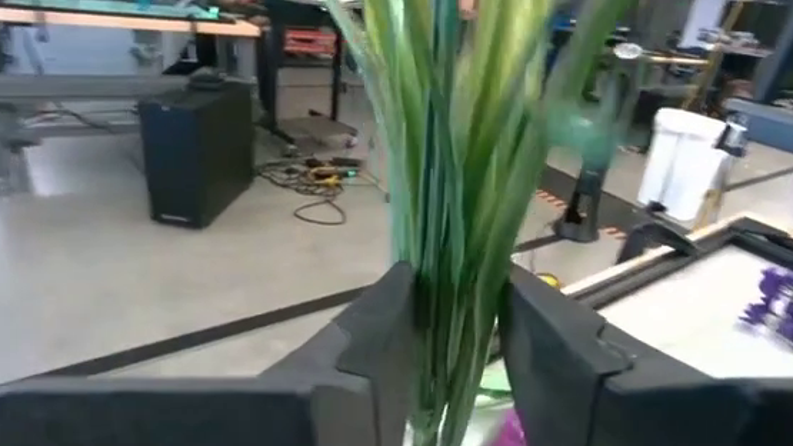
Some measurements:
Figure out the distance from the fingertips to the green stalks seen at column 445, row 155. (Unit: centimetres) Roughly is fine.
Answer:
3 cm
